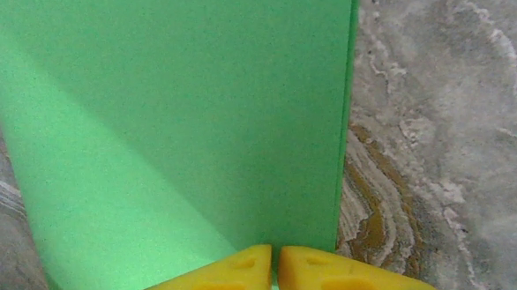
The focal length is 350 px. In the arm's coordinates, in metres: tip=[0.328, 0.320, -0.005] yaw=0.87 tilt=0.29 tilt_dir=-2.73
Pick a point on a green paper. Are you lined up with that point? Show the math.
Green paper: at (177, 49)
Going straight down, the gripper lands at: (287, 259)
Gap right in the image ≈ -0.024 m
Gap up in the image ≈ 0.056 m
Image right, in the arm's axes = (cos(yaw), sin(yaw)) = (cos(0.87), sin(0.87)) = (0.645, 0.764)
Image up, in the arm's axes = (-sin(yaw), cos(yaw)) = (-0.764, 0.645)
Move = gap right × image right + gap up × image up = -0.024 × (0.645, 0.764) + 0.056 × (-0.764, 0.645) = (-0.058, 0.018) m
New position = tip + move = (0.328, 0.320) + (-0.058, 0.018) = (0.270, 0.338) m
Length of the move = √((-0.058)² + 0.018²) = 0.061 m
Lined up (within 0.02 m)? 0.061 ≥ 0.02, so no
